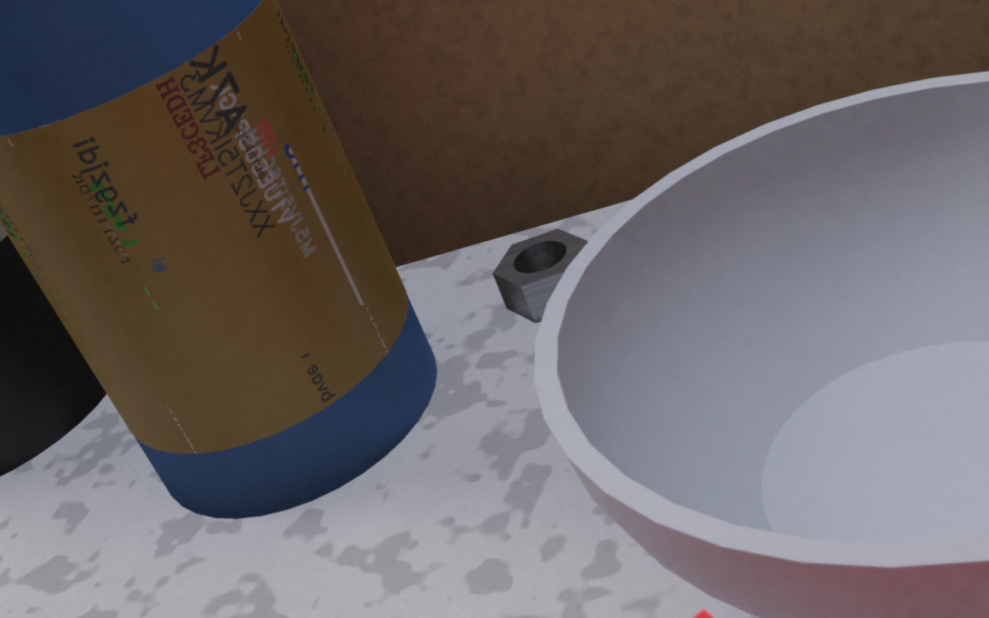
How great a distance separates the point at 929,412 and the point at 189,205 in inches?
4.25

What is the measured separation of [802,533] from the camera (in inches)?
6.64

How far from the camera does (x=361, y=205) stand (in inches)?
8.49

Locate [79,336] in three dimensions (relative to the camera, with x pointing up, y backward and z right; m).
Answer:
(-0.004, -0.206, -0.066)

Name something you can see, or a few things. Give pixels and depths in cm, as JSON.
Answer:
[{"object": "nut", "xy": [532, 259], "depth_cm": 24.5}]

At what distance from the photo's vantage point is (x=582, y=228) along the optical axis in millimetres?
260

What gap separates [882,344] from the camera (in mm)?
192

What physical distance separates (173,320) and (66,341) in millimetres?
75

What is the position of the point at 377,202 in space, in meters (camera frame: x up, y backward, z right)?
(0.022, -0.265, -0.024)

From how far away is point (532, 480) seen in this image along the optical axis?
0.662 feet

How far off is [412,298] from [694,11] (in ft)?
0.254

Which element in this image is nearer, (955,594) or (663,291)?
(955,594)

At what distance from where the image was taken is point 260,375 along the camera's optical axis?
203 millimetres

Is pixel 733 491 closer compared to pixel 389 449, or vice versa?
pixel 733 491

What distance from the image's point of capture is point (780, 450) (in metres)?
0.183

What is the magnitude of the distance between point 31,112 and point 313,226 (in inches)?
1.76

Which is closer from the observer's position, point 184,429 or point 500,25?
point 184,429

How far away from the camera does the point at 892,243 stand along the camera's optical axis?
0.195 m
